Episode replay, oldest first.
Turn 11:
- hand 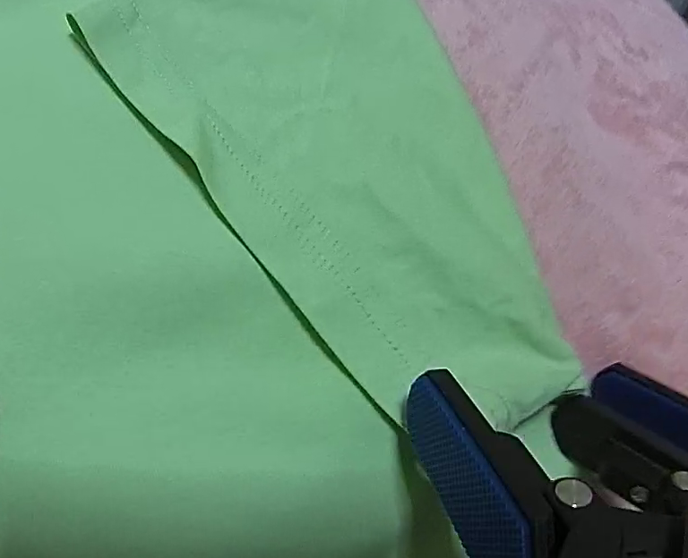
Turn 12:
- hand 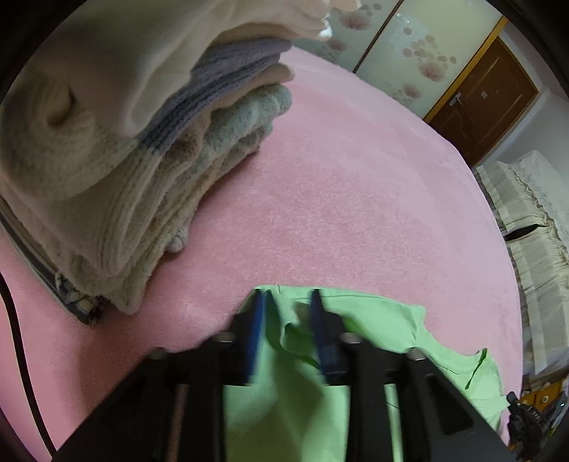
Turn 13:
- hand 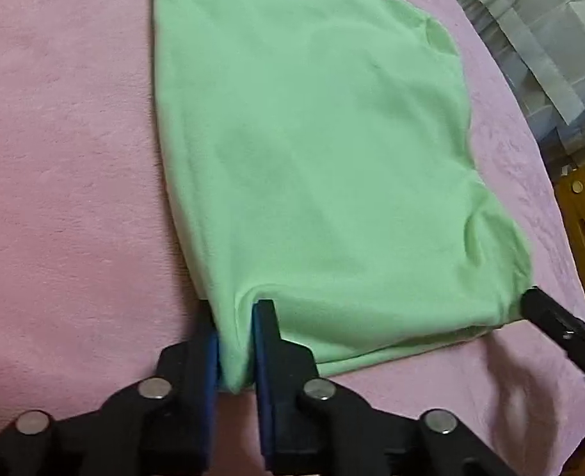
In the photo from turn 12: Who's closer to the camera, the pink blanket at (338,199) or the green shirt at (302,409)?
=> The green shirt, by the look of it.
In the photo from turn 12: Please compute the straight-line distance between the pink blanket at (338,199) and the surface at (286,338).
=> 0.154m or so.
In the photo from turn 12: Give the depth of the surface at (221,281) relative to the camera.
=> Around 0.139m.
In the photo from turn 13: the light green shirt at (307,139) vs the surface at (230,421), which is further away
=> The light green shirt at (307,139) is further away.
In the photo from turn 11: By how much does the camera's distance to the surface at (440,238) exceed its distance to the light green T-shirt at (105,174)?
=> About 0.023m further away.
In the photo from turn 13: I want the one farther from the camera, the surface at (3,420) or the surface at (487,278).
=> The surface at (487,278), by depth.
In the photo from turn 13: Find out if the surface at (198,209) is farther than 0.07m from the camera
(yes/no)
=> Yes
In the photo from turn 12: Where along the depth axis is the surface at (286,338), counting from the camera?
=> Estimated at 0.129m.
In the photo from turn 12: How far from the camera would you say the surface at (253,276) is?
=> About 0.149m.
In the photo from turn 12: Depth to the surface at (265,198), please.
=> Around 0.192m.
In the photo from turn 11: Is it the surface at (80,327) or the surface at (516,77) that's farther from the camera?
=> I think the surface at (516,77).
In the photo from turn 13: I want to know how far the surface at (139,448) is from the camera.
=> About 0.061m from the camera.
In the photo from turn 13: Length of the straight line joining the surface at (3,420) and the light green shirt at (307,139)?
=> It's about 0.174m.
